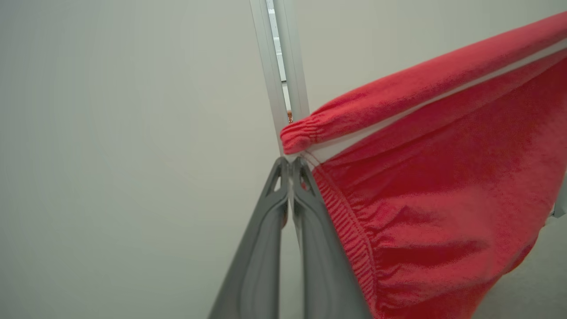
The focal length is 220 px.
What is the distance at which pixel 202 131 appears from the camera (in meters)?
0.411

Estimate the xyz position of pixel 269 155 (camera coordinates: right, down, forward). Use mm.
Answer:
(-28, 7, 449)

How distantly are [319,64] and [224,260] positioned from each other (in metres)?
0.465

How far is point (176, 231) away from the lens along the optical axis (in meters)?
0.434

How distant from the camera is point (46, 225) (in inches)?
14.88

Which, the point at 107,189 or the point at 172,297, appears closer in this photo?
the point at 107,189

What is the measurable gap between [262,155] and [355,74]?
26.4 centimetres

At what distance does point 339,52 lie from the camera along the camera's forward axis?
1.459ft

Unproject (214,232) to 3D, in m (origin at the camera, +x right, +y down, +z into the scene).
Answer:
(-0.147, 0.170, 0.451)

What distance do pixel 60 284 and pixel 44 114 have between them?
33.9cm

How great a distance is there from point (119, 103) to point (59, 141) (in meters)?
0.125

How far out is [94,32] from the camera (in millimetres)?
338

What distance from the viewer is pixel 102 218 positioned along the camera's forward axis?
399 mm

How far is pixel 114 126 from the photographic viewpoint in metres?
0.375

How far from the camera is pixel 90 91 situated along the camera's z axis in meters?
0.355

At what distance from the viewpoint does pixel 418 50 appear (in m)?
0.483

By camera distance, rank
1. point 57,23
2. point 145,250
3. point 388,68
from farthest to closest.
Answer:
point 388,68 > point 145,250 > point 57,23

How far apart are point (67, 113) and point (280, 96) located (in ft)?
1.235

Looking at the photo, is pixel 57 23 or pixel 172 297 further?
pixel 172 297

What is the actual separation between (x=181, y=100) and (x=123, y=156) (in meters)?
0.149

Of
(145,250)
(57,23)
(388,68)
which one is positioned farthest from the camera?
(388,68)

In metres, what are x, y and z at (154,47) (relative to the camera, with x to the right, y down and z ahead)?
(-0.224, -0.180, 0.365)
